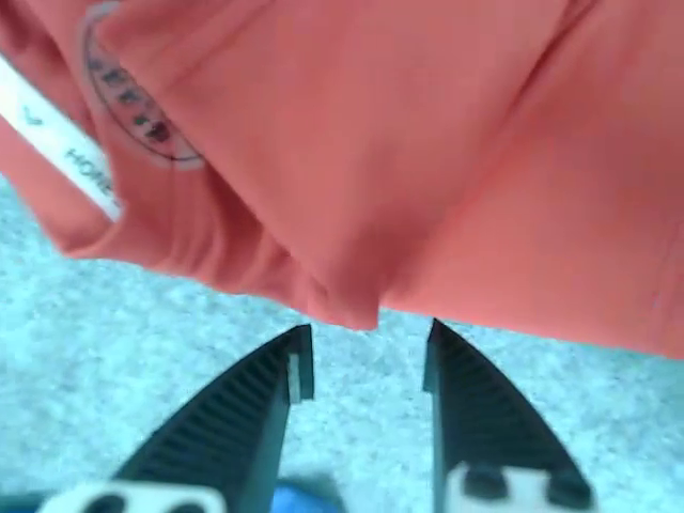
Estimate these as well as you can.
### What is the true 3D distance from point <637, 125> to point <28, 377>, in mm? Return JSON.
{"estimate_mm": 206}

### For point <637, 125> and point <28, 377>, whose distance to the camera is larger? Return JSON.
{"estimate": "point <28, 377>"}

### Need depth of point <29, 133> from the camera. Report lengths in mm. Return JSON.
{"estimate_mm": 111}

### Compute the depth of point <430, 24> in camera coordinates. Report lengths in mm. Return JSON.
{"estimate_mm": 113}

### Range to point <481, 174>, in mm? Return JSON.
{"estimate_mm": 134}

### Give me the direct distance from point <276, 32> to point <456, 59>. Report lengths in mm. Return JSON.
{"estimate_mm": 43}

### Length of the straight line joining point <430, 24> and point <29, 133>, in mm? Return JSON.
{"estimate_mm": 96}

